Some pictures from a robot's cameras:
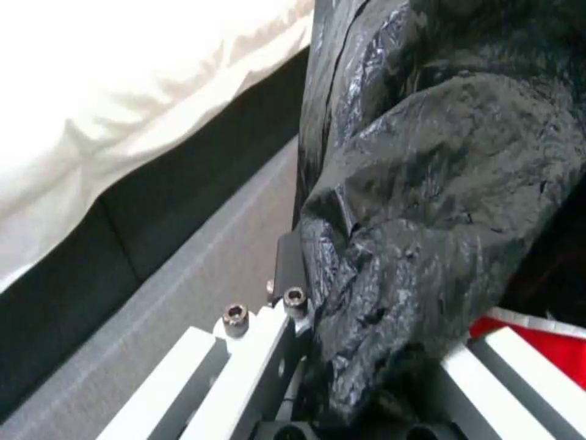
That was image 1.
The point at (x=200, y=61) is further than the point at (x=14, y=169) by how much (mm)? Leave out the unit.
135
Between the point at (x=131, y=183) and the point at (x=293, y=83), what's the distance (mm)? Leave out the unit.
350
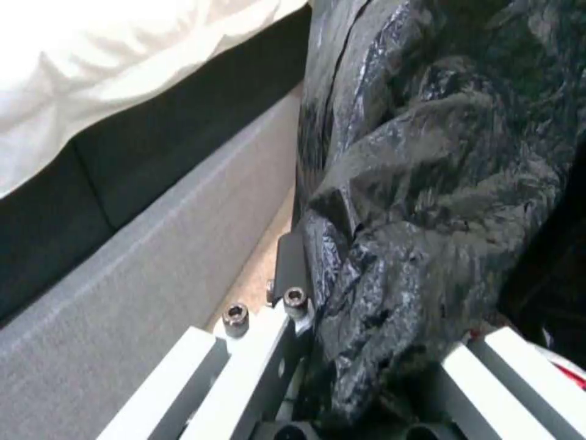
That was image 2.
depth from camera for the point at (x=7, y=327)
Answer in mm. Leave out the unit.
316
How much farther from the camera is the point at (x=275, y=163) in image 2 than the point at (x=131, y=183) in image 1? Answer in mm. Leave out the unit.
324
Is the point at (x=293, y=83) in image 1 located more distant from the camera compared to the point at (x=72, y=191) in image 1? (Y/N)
Y
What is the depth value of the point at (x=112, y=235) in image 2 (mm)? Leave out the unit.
407
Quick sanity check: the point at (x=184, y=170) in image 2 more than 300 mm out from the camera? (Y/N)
Y
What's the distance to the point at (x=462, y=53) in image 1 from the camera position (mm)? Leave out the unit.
98
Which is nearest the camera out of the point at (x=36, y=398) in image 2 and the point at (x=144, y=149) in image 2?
point at (x=36, y=398) in image 2
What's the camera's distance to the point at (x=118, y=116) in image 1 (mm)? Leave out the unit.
294
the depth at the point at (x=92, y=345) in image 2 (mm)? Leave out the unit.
371
